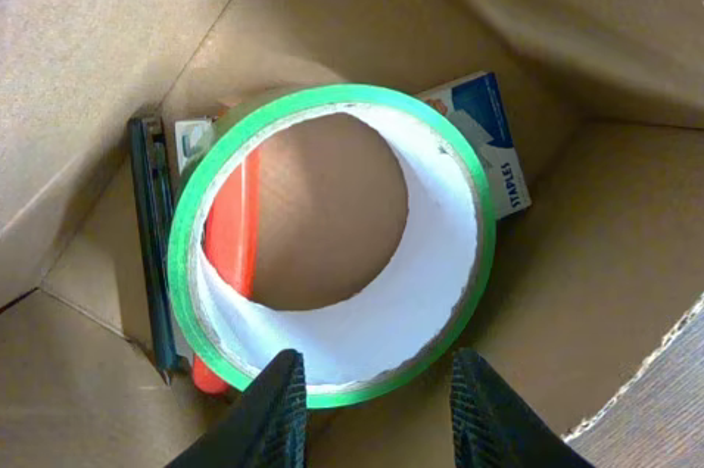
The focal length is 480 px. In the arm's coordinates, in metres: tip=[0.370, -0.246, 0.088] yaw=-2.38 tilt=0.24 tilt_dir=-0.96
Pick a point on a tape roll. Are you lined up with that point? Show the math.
Tape roll: pixel (371, 337)
Going straight down, the gripper lands at: (373, 239)
Gap right in the picture ≈ -0.001 m
Gap up in the picture ≈ -0.024 m
Picture right, in the arm's axes = (cos(yaw), sin(yaw)) = (cos(-2.38), sin(-2.38)) = (-0.724, -0.690)
Picture up, in the arm's axes = (-sin(yaw), cos(yaw)) = (0.690, -0.724)
Move = gap right × picture right + gap up × picture up = -0.001 × (-0.724, -0.690) + (-0.024) × (0.690, -0.724) = (-0.016, 0.018) m
Target = tip + move = (0.370, -0.246) + (-0.016, 0.018) = (0.354, -0.228) m
Length of the move = √((-0.016)² + 0.018²) = 0.024 m
Lined up (within 0.02 m)? 0.024 ≥ 0.02, so no
